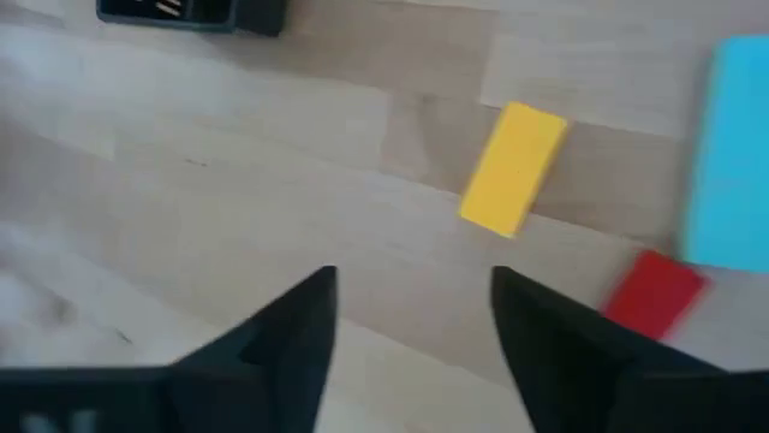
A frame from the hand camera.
If a laser pointer's dot moved from the red block seen at x=661, y=286 to the yellow block seen at x=524, y=140 on a screen displaying this picture, would it travel left or right? Left.
If this photo were printed on thin paper and held up to a light, would the red block seen at x=661, y=286 look to the left or right of the yellow block seen at x=524, y=140 when seen from the back? Left.
Want the teal block seen at x=725, y=241 farther from the image centre? Push it from which side, left or right? Left.
With y measured downward from the top of the image, whose center has the higher y number, the yellow block seen at x=524, y=140 or the teal block seen at x=725, y=241? The teal block.
